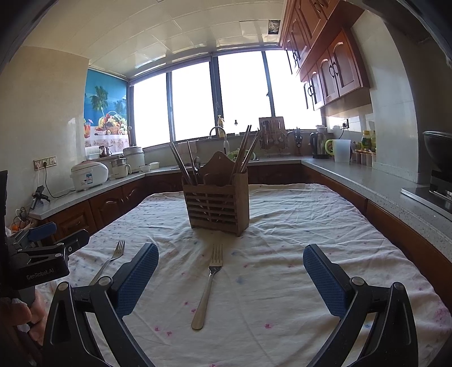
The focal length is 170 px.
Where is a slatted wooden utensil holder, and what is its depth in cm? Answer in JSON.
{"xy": [214, 207], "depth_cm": 39.5}
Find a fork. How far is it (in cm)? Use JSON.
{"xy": [215, 265], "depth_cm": 28.4}
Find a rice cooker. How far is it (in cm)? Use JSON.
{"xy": [88, 174], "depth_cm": 103.6}
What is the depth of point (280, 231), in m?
0.373
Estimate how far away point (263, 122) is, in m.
1.603
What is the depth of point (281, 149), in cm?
167.2
